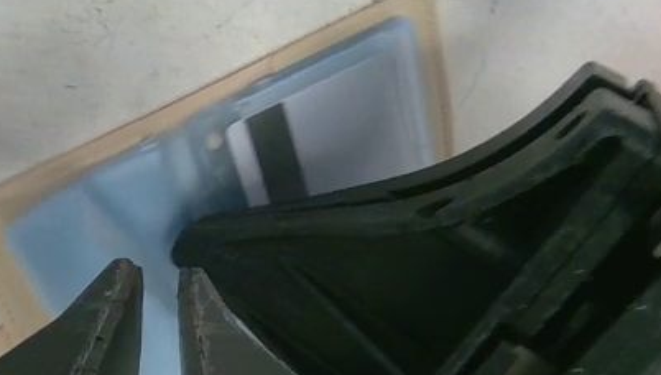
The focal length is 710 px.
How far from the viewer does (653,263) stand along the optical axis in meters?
0.147

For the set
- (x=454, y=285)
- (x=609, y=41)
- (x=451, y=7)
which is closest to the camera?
(x=454, y=285)

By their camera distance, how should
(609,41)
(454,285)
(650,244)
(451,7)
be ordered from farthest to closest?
(609,41), (451,7), (454,285), (650,244)

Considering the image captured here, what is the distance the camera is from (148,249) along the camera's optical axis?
8.40 inches

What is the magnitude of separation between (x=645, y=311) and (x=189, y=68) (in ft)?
0.406

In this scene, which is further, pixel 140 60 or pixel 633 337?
pixel 140 60

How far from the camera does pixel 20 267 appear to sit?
0.191 meters

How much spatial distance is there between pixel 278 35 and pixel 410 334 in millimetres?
92

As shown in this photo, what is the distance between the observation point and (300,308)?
0.192 meters

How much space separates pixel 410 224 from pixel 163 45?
8.2 centimetres

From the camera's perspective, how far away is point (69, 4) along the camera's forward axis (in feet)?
0.561

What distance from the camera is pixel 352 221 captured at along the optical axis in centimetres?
17.7

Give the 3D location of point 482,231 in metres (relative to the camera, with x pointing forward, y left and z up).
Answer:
(0.162, -0.031, -0.009)

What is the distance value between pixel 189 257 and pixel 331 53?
0.076 meters

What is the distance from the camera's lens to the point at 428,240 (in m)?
0.171

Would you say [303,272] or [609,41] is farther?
[609,41]

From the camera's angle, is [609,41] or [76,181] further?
[609,41]

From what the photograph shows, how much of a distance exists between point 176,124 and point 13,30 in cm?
5.4

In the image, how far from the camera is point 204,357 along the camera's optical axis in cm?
9.1

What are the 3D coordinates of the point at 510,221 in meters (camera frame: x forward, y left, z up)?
(0.161, -0.037, -0.007)

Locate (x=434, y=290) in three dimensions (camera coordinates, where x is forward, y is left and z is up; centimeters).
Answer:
(17.5, -2.3, -2.4)

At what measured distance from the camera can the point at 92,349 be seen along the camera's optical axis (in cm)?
9.1

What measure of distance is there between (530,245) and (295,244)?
56mm
